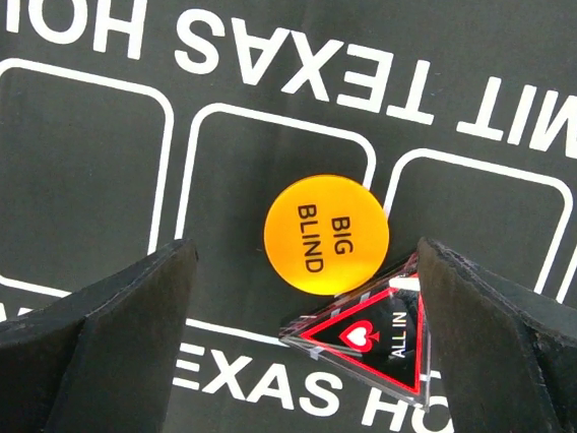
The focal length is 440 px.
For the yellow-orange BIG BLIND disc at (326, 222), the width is 0.05m.
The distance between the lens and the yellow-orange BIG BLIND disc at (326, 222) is 0.17m.
